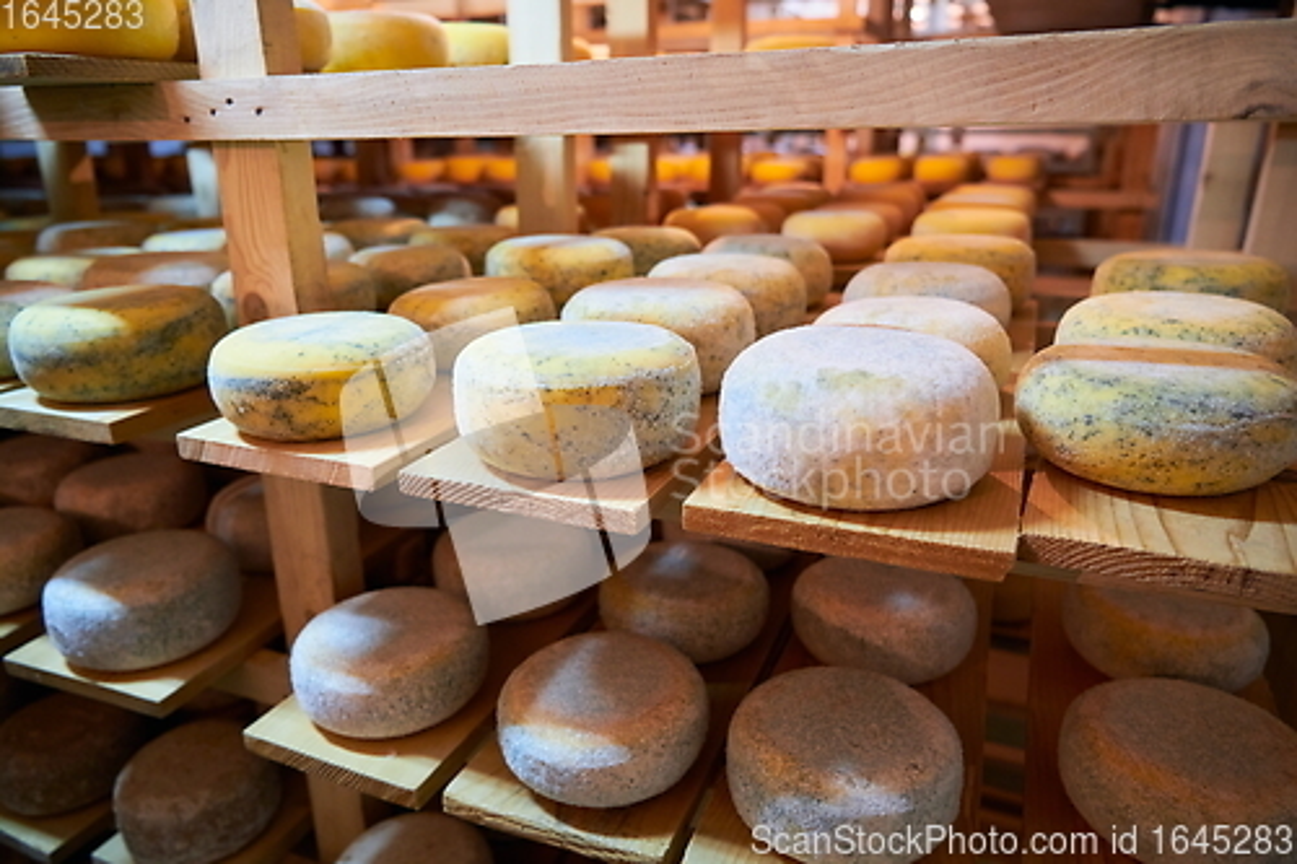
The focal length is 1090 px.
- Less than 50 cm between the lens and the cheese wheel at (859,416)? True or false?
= False.
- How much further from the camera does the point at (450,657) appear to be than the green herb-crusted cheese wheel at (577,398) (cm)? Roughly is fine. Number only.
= 32
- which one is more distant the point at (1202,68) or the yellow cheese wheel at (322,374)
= yellow cheese wheel at (322,374)
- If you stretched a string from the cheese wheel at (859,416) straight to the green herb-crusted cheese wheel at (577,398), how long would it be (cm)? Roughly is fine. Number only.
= 28
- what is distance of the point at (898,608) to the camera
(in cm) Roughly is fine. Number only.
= 143
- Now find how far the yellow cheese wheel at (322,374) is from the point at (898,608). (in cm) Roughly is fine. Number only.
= 78
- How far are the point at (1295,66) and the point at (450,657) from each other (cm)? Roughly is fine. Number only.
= 111
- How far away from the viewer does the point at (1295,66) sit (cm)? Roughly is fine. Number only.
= 91
